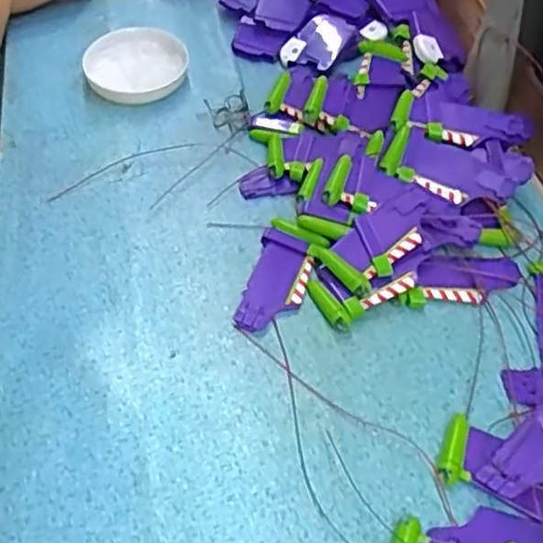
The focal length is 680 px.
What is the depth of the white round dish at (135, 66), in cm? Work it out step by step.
Edges: (81, 64), (189, 64)
Real size ≈ 9.5 cm
Size in pixels = 189 - 81 = 108 px
Depth = focal length × real size / size in pixels = 680 × 9.5 / 108 = 59.8 cm
